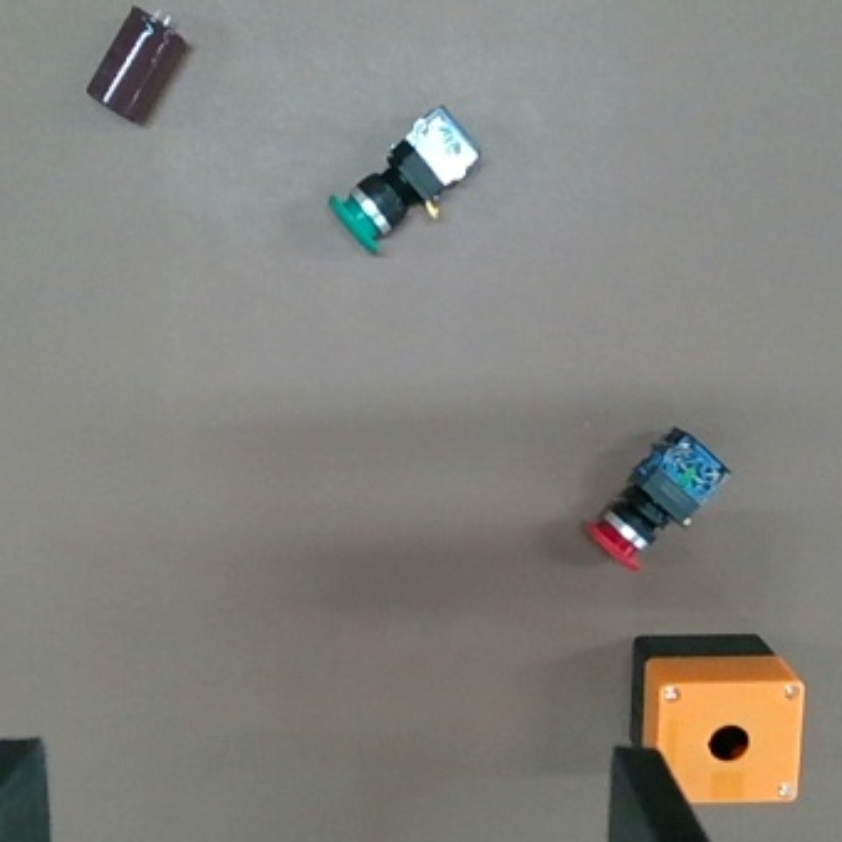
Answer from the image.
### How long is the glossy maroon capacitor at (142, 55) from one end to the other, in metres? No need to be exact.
~0.05 metres

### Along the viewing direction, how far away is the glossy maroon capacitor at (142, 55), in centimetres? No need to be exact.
~49 centimetres

